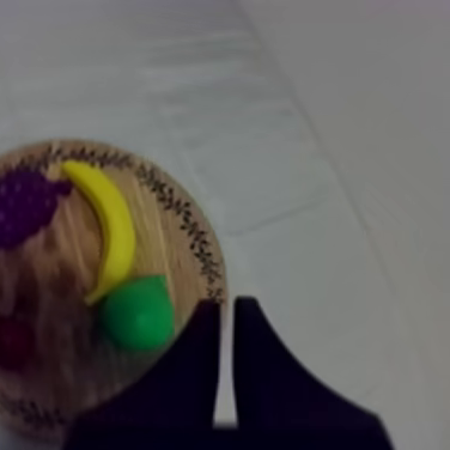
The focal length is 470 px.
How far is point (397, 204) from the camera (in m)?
0.565
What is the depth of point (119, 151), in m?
0.479
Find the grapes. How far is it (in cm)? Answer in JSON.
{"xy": [8, 211], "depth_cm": 37.2}
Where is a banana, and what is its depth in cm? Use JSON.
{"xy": [108, 229], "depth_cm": 42.6}
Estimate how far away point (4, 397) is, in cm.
34.9
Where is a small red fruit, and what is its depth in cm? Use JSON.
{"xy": [8, 341], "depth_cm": 34.4}
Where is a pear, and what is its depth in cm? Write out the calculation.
Position in the image: (138, 314)
Opposite edges: (103, 325), (171, 306)
Size in pixels = √((171 - 103)² + (325 - 306)²) = 71 px
Actual size ≈ 6.3 cm
Distance = focal length × actual size / size in pixels = 470 × 6.3 / 71 = 41.7 cm
